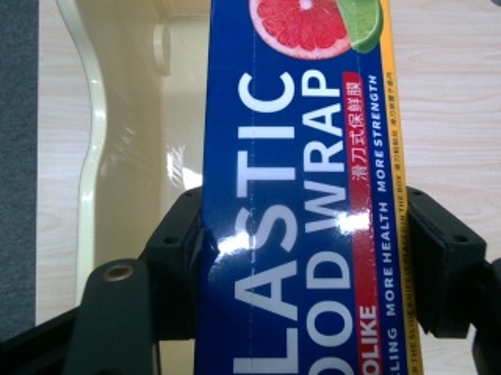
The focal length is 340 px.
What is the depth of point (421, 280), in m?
0.079
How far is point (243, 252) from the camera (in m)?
0.081
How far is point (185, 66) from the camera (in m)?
0.371
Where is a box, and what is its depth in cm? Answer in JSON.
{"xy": [296, 194], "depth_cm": 8.4}
